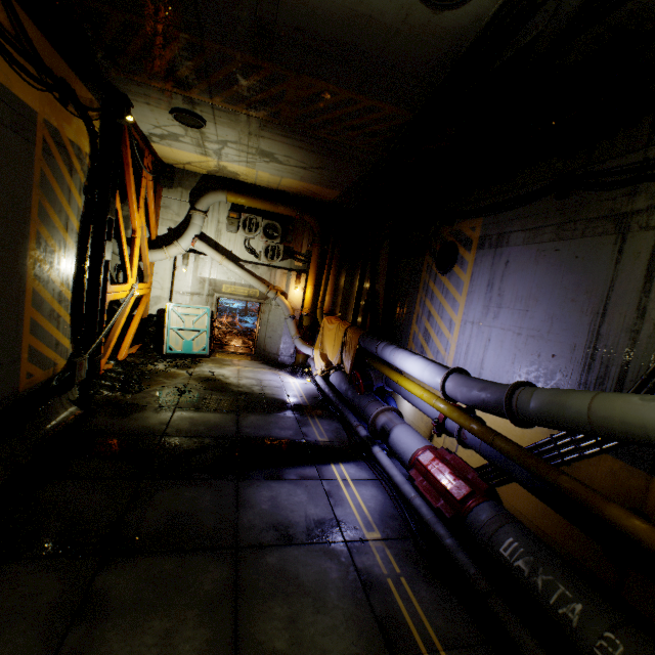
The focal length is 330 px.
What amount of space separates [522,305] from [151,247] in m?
12.6

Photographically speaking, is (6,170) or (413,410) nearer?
(6,170)

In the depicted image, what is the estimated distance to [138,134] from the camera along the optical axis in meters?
9.15

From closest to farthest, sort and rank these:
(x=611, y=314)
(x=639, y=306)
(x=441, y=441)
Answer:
(x=639, y=306), (x=611, y=314), (x=441, y=441)

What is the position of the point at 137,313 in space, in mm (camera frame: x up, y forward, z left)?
(504, 11938, 6920)

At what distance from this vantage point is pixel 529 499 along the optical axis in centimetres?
527

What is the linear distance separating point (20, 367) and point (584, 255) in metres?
9.11

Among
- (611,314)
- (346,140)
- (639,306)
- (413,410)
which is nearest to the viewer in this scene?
(639,306)

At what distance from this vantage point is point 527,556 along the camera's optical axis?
3.97 meters

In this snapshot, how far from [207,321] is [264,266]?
3.24m

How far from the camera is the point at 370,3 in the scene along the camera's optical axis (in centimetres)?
420

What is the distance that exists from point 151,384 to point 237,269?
5.61 m

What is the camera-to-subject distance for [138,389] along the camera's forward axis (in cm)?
888

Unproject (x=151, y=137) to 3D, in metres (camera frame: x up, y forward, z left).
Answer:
(5.78, 9.98, 5.35)

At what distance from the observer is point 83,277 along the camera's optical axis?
6.96 metres

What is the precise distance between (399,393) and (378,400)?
823 millimetres

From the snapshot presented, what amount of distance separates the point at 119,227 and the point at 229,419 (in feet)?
19.8

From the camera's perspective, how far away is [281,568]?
404cm

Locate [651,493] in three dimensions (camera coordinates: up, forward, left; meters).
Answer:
(-1.94, 3.83, -3.79)

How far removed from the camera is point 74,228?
6.46 meters

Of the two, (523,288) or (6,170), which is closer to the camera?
(6,170)

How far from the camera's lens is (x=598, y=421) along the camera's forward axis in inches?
132

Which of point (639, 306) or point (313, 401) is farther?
point (313, 401)
